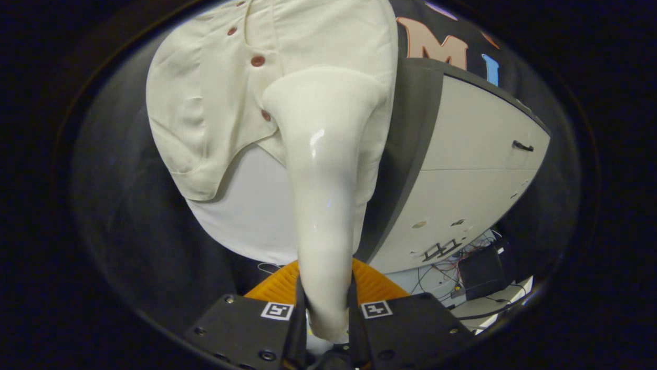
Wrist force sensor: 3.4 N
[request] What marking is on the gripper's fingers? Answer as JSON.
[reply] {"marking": "black and white square fiducial tags"}
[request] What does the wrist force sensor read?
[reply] The wrist force sensor reads 3.4 N.
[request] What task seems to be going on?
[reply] The gripper seems to be holding a glossy white tool up to a cream garment, perhaps to steam it.
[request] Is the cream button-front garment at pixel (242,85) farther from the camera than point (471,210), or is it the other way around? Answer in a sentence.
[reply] Measured from the camera, the farther of the cream button-front garment at pixel (242,85) and point (471,210) is point (471,210).
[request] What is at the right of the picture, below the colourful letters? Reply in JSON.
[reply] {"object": "pale cabinet"}
